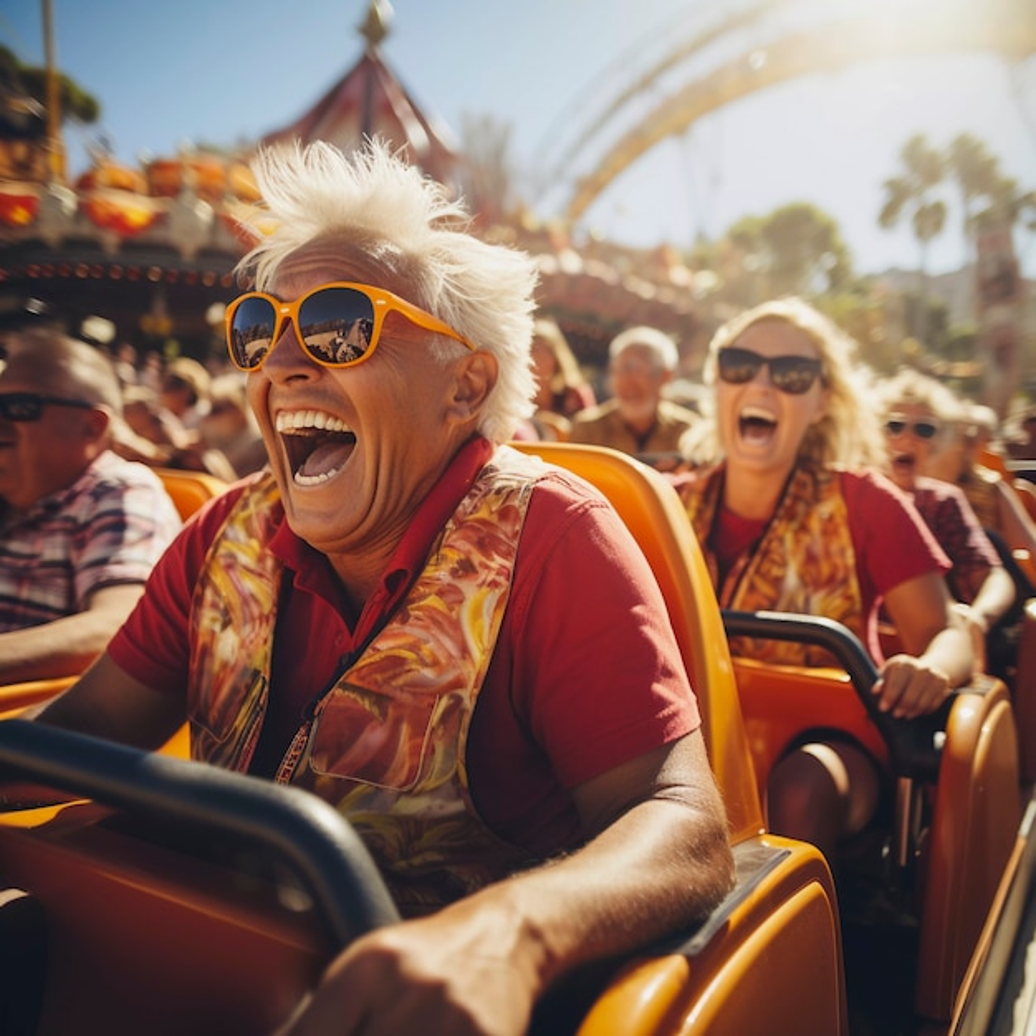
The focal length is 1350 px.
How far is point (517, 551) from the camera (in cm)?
109.4
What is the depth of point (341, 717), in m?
1.079
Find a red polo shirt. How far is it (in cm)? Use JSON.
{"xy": [541, 662], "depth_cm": 106.5}
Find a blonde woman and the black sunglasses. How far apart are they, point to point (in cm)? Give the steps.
Blonde woman: pixel (818, 541), depth: about 162.2 cm
Black sunglasses: pixel (778, 369), depth: about 171.7 cm
Offset in the image plane: about 21.9 cm
Depth offset = 171.7 - 162.2 = 9.5 cm
Distance = sqrt(offset in the image plane^2 + depth offset^2) = sqrt(21.9^2 + 9.5^2) = 23.9 cm
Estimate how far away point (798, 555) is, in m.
1.633
